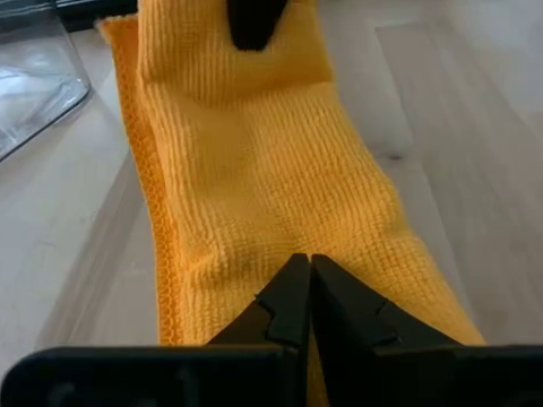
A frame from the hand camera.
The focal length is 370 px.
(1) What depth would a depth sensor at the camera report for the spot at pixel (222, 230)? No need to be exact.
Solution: 11cm
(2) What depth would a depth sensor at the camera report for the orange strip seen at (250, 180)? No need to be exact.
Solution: 12cm
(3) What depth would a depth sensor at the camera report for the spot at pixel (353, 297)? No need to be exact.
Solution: 8cm
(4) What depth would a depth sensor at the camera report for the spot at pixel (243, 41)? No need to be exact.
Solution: 13cm
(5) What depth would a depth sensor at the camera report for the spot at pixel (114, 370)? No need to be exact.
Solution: 4cm
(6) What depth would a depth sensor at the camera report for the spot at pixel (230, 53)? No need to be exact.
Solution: 13cm
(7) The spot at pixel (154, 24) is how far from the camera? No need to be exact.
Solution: 12cm
